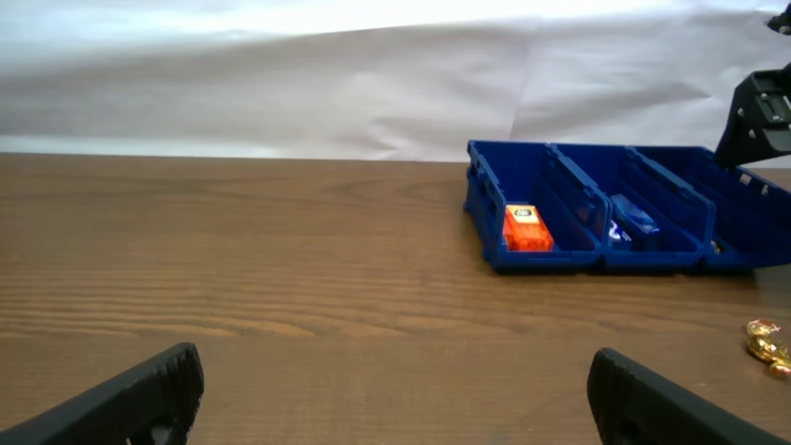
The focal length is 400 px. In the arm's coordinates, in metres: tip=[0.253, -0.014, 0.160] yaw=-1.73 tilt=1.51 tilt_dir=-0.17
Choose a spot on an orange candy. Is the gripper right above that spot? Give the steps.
Orange candy: pixel (527, 228)
Where the gripper would land: below the picture
Error right in the picture ≈ 0.129 m
Error up in the picture ≈ 0.286 m
Picture right, in the arm's axes = (cos(yaw), sin(yaw)) = (cos(-1.73), sin(-1.73)) = (-0.159, -0.987)
Picture up, in the arm's axes = (-sin(yaw), cos(yaw)) = (0.987, -0.159)
Move = error right · picture right + error up · picture up = 0.129 · (-0.159, -0.987) + 0.286 · (0.987, -0.159) = (0.262, -0.173) m
Target = tip + move = (0.253, -0.014) + (0.262, -0.173) = (0.515, -0.187) m
Length of the move = √(0.262² + (-0.173)²) = 0.314 m
Lined up (within 0.02 m)? 0.314 ≥ 0.02, so no
